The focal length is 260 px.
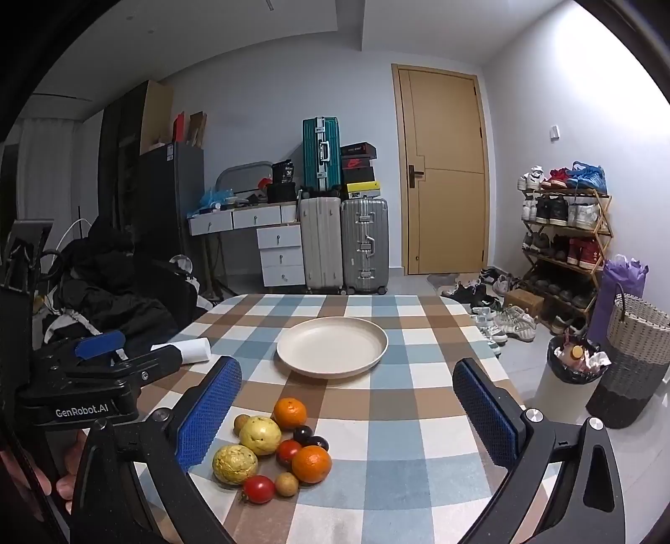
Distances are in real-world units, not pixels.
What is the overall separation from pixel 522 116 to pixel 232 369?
313.3 centimetres

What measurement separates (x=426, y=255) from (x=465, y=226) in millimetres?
622

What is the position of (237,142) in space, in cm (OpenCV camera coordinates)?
(-122.7, -165.4, 236.1)

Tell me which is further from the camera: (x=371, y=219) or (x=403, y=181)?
(x=403, y=181)

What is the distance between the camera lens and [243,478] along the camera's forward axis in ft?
0.668

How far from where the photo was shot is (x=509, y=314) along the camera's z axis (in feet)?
4.729

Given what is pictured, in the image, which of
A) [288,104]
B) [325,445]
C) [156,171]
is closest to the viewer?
[325,445]

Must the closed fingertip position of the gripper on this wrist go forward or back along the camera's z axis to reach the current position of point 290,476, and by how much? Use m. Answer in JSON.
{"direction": "forward", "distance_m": 0.088}

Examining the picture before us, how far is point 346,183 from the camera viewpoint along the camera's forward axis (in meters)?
2.081

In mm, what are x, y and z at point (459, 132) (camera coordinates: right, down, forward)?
(1350, -1879, 2451)

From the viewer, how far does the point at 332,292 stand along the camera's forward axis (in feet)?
7.180

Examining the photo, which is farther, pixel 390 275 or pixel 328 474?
pixel 390 275

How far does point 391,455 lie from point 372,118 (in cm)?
298.2

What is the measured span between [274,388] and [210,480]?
20.1cm

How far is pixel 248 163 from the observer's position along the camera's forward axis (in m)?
2.451

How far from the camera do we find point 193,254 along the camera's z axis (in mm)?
2272

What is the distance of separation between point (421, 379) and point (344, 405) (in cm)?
14.1

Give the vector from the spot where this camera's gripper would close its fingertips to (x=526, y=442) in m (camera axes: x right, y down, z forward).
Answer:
(0.056, 0.012, -0.075)

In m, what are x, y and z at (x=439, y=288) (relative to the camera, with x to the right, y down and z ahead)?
(0.902, -0.007, 2.400)

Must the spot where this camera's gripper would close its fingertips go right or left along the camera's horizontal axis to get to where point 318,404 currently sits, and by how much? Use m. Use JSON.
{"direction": "left", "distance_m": 0.044}

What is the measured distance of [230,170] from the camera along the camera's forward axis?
7.829 feet

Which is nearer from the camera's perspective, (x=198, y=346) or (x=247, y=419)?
(x=247, y=419)

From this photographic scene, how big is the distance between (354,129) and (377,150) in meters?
0.343

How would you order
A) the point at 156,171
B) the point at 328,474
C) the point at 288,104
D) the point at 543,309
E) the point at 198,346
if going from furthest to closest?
the point at 288,104, the point at 156,171, the point at 543,309, the point at 198,346, the point at 328,474

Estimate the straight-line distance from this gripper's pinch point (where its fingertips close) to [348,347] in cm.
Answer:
39.2

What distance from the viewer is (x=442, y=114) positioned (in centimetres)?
237.6

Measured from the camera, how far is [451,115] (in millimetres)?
2380
